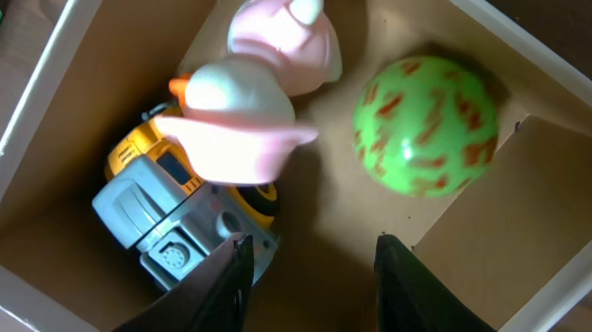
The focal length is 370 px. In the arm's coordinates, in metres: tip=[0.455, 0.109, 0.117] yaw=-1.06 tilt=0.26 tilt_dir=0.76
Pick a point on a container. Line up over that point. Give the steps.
Container: pixel (521, 241)
Spot straight below the gripper: (327, 150)
Error right in the image ≈ 0.081 m
Error up in the image ≈ -0.019 m
Image right, in the arm's axes = (cos(yaw), sin(yaw)) = (cos(-1.06), sin(-1.06)) = (0.489, -0.872)
Image up, in the arm's axes = (-sin(yaw), cos(yaw)) = (0.872, 0.489)
Move = error right × image right + error up × image up = 0.081 × (0.489, -0.872) + (-0.019) × (0.872, 0.489) = (0.023, -0.080) m
Target = tip + move = (0.455, 0.109) + (0.023, -0.080) = (0.478, 0.029) m
Distance to move = √(0.023² + (-0.080)²) = 0.083 m
Lined up to begin with (within 0.02 m)? 0.083 ≥ 0.02, so no
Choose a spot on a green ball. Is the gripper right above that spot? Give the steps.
Green ball: pixel (426, 117)
Spot straight below the gripper: (327, 150)
Error right in the image ≈ 0.043 m
Error up in the image ≈ 0.028 m
Image right, in the arm's axes = (cos(yaw), sin(yaw)) = (cos(-1.06), sin(-1.06)) = (0.489, -0.872)
Image up, in the arm's axes = (-sin(yaw), cos(yaw)) = (0.872, 0.489)
Move = error right × image right + error up × image up = 0.043 × (0.489, -0.872) + 0.028 × (0.872, 0.489) = (0.045, -0.024) m
Target = tip + move = (0.455, 0.109) + (0.045, -0.024) = (0.500, 0.085) m
Distance to move = √(0.045² + (-0.024)²) = 0.051 m
Lined up (within 0.02 m)? 0.051 ≥ 0.02, so no
